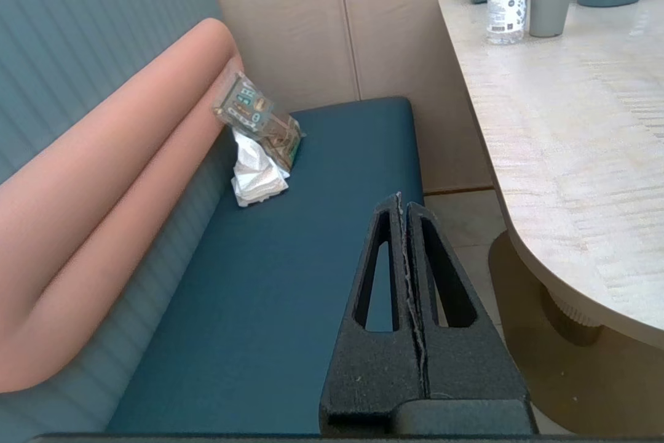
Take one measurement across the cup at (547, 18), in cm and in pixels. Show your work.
Actual span ≈ 6.3 cm
Endpoints: (530, 18), (565, 18)
Span in pixels = 565 − 530 = 35 px
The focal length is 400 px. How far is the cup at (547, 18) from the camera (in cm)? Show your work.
Distance = focal length × actual span ÷ span in pixels = 400 × 6.3 ÷ 35 = 72.0 cm
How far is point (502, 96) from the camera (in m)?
0.59
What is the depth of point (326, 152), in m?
1.20
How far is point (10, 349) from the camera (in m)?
0.48
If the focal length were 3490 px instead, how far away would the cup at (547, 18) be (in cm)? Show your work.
Distance = focal length × actual span ÷ span in pixels = 3490 × 6.3 ÷ 35 = 628.2 cm
